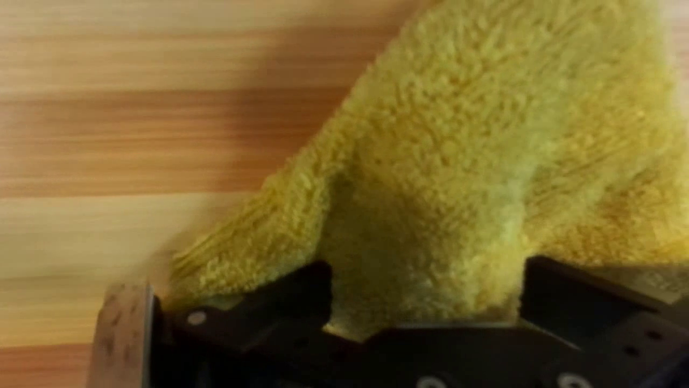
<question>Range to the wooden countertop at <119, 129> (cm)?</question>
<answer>10.9 cm</answer>
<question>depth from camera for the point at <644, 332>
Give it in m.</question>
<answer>0.084 m</answer>
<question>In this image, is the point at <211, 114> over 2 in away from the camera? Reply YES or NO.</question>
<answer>YES</answer>
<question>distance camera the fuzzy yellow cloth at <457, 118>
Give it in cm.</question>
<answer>9.6 cm</answer>
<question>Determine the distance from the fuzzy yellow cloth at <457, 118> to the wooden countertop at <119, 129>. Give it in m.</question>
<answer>0.090 m</answer>
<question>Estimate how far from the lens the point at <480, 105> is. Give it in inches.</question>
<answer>3.7 in</answer>
